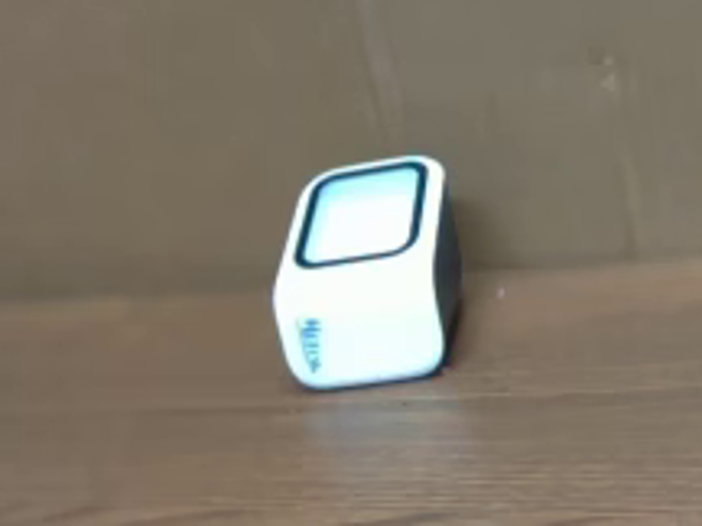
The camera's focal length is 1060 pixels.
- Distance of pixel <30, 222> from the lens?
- Maybe 87.1 centimetres.
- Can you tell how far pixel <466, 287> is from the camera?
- 67.4 centimetres from the camera.
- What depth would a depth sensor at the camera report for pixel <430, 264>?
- Its depth is about 55.8 centimetres.
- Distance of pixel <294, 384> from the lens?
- Somewhere near 60.8 centimetres.
